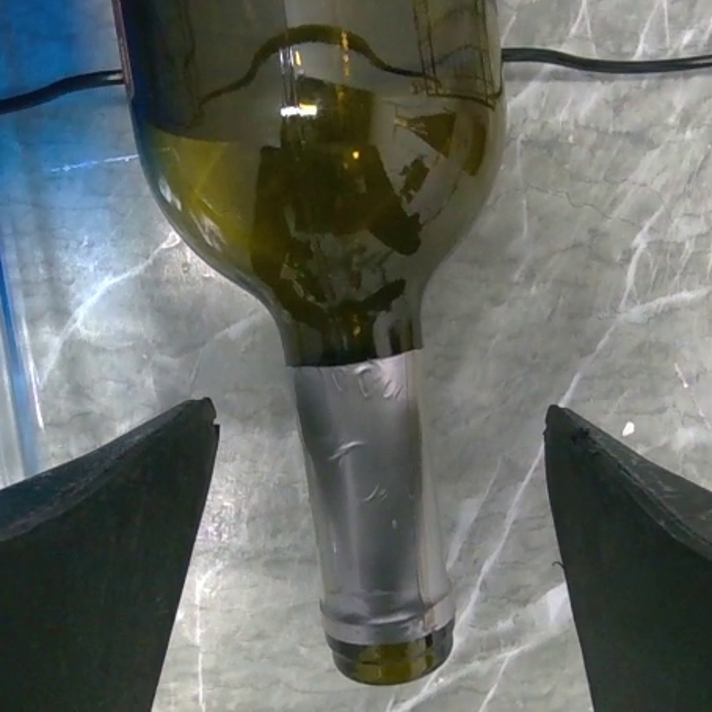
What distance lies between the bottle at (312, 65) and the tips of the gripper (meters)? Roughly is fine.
0.07 m

